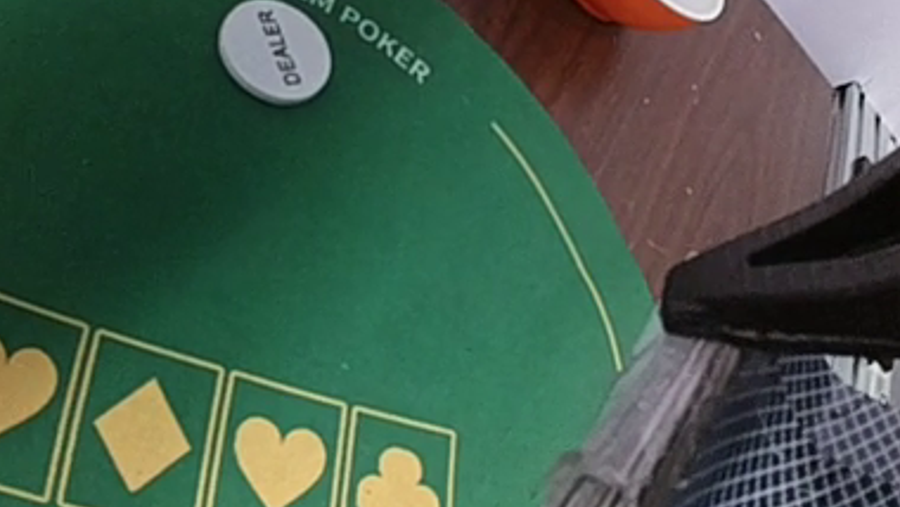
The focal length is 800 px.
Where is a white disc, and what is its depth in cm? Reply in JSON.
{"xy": [275, 53], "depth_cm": 30.0}
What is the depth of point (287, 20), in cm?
31.0
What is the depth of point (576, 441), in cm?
31.8
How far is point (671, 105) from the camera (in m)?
0.468
